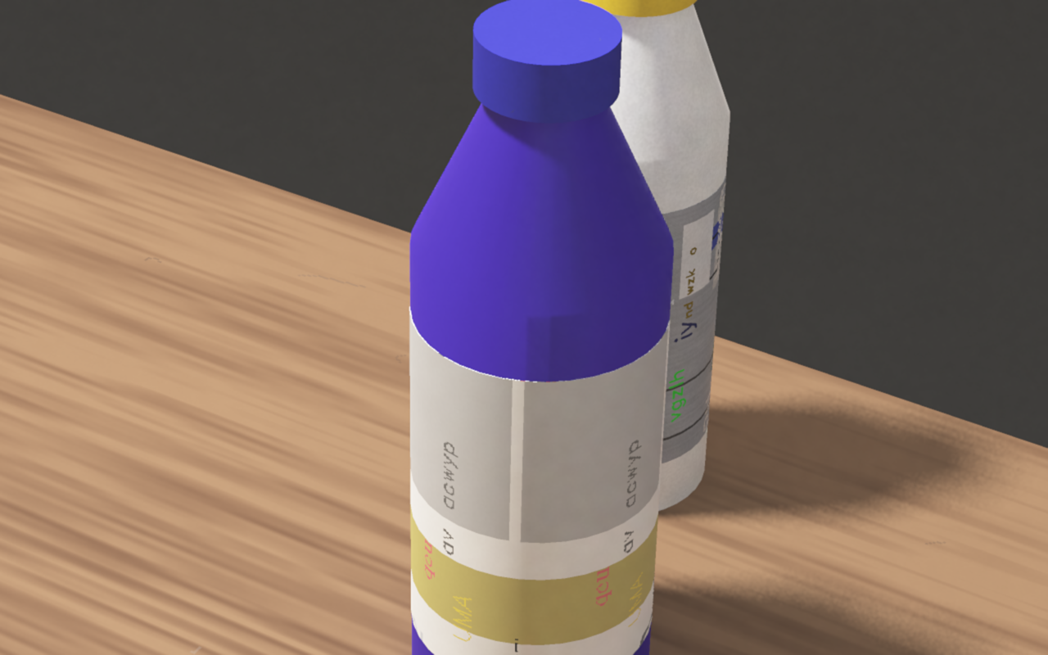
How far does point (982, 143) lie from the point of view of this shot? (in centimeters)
245.1

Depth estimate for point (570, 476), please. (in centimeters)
55.5

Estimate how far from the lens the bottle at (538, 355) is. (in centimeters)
53.7

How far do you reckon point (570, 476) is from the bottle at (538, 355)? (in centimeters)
3.2

